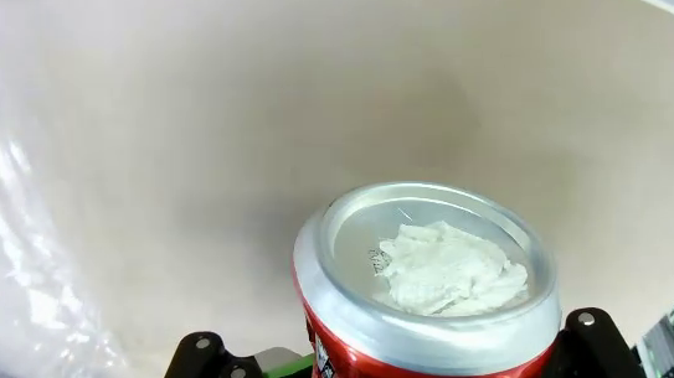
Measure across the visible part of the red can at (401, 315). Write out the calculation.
Actual span ~ 5.3 cm
Opposite edges: (309, 329), (556, 292)
Apparent span = sqrt((556 - 309)**2 + (329 - 292)**2) = 250 px
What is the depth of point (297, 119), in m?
0.12
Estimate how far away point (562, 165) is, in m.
0.13
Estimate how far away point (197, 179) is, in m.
0.13
